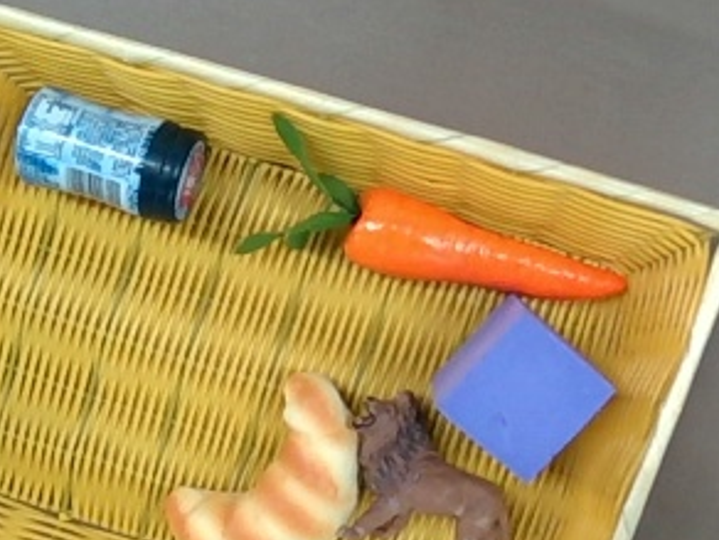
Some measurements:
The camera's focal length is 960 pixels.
Which would take more wrapping paper to cover completely, the yellow basket at (x=62, y=358) or the purple block at (x=520, y=393)?
Answer: The yellow basket
Is a left pan the correct fix for the yellow basket at (x=62, y=358) being off-centre?
Answer: Yes
If this image were projected onto a see-through screen, is the purple block at (x=520, y=393) on the right or left for viewers behind the screen?
Answer: Left
In a largest-first ranking, would it be wrong to place the yellow basket at (x=62, y=358) ahead of the purple block at (x=520, y=393)?
Answer: No
